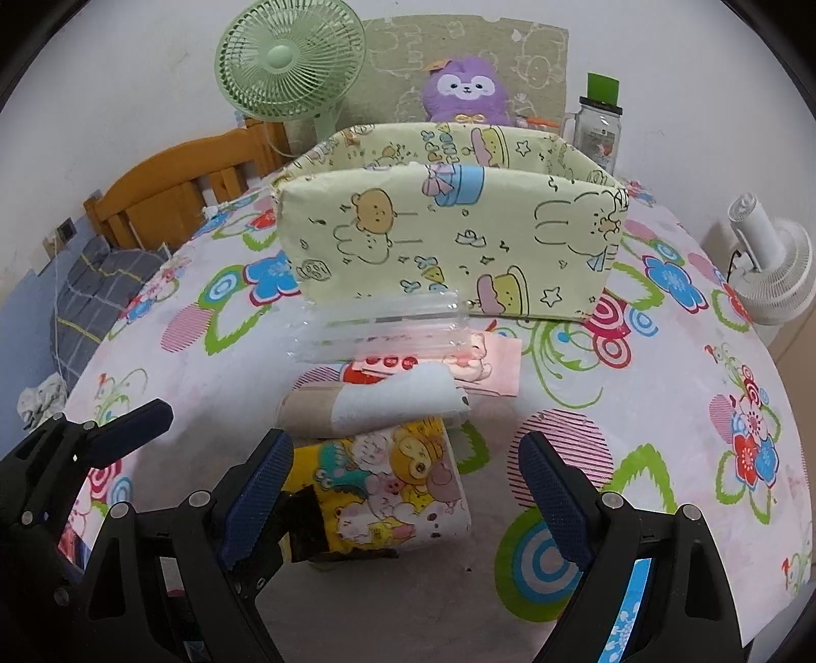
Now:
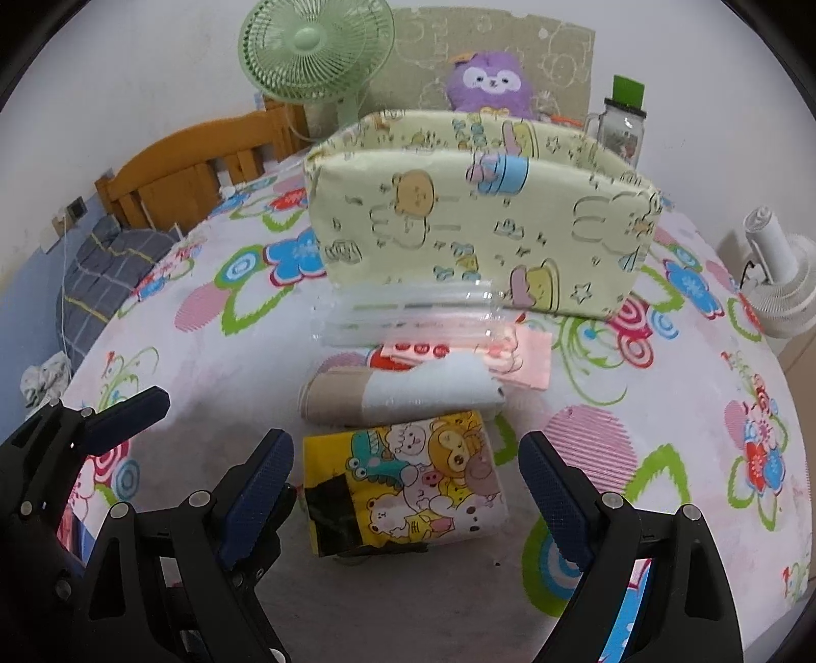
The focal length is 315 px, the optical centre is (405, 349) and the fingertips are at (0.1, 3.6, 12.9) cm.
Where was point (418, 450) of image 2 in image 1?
[380, 459]
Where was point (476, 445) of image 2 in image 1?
[437, 452]
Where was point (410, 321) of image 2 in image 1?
[380, 335]
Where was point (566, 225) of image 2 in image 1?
[528, 230]
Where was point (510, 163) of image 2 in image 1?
[465, 174]
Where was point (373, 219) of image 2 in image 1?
[337, 238]
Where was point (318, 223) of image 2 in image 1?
[287, 244]
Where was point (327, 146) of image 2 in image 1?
[293, 168]
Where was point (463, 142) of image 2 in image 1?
[433, 153]
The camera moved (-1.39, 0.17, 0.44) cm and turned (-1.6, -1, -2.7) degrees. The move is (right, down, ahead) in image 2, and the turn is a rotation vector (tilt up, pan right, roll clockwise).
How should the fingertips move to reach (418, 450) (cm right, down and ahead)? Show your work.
In image 1: (380, 459)
Lens distortion: small
Corrected for the turn = (380, 459) rotated by (1.6, 1, 2.7) degrees = (381, 448)
Disparity in x = 381 - 418 = -37 px
Pixels from centre = 381 - 405 = -24 px
Depth = (focal length × move right - pixels from centre × move ahead) / disparity = (315 × (-1.39) - (-24) × 0.44) / (-37) = (-437.85 - (-10.56)) / (-37) = -427.29 / (-37) = 11.5 cm
Right of the camera = (x - centre x) × depth / focal length = (418 - 405) × 11.5 / 315 = 0.5 cm
Down from the camera = (y - centre y) × depth / focal length = (450 - 349) × 11.5 / 315 = 3.7 cm
Offset = (right, down, depth) - fingertips = (0.5, 3.7, 11.5) - (0.1, 3.6, 12.9) = (0.4, 0.1, -1.4) cm
Between the fingers? yes
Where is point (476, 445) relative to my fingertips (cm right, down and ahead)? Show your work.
In image 1: (437, 452)
Lens distortion: small
Corrected for the turn = (437, 452) rotated by (1.6, 1, 2.7) degrees = (438, 444)
Disparity in x = 438 - 476 = -38 px
Pixels from centre = 438 - 405 = 33 px
Depth = (focal length × move right - pixels from centre × move ahead) / disparity = (315 × (-1.39) - 33 × 0.44) / (-38) = (-437.85 - 14.52) / (-38) = -452.37 / (-38) = 11.9 cm
Right of the camera ≈ 2.8 cm
Down from the camera ≈ 3.9 cm
Offset = (right, down, depth) - fingertips = (2.8, 3.9, 11.9) - (0.1, 3.6, 12.9) = (2.7, 0.3, -1.0) cm
Between the fingers? maybe
